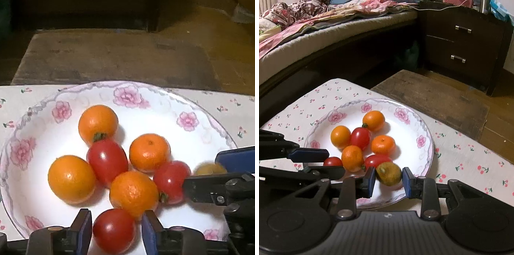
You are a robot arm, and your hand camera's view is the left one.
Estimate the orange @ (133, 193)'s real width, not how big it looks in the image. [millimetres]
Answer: 34
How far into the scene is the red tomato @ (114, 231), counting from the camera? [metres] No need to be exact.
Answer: 0.16
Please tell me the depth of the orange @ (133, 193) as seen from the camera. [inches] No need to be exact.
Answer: 7
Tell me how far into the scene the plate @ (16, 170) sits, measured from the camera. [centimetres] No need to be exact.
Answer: 19
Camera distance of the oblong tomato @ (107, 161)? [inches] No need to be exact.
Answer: 8
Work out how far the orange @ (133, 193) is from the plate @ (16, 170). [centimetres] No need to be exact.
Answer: 9
